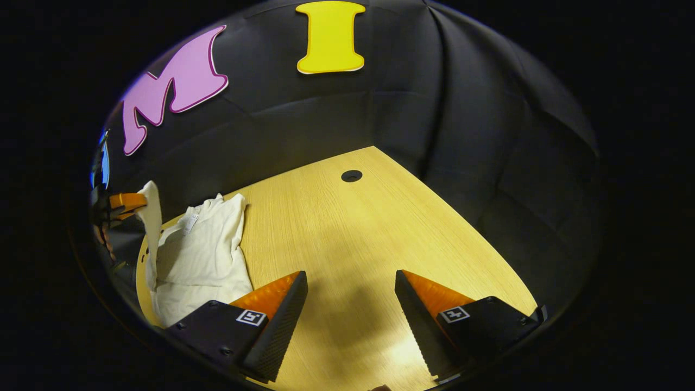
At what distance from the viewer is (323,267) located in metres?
0.263

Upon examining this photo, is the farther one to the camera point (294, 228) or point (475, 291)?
point (294, 228)

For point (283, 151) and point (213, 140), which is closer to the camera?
point (213, 140)

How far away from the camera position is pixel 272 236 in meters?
0.325

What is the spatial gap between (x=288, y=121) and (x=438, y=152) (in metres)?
0.478

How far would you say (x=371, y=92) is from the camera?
39.5cm

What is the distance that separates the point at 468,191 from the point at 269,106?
26.90 inches

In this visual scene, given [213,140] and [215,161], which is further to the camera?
[215,161]

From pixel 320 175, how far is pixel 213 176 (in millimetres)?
327

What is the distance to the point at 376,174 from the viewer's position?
1.458 feet

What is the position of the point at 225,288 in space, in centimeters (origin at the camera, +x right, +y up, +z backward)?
(-22.6, -18.3, -21.8)

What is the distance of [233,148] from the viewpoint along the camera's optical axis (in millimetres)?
361

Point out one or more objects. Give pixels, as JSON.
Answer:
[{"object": "garment", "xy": [198, 255]}]

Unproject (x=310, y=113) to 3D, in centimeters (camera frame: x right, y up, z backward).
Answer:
(-9.6, 24.9, -38.6)

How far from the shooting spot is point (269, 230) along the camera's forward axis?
0.338m

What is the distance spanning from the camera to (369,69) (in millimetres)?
330

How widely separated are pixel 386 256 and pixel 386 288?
62 mm

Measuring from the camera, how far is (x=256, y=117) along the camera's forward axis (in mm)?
327
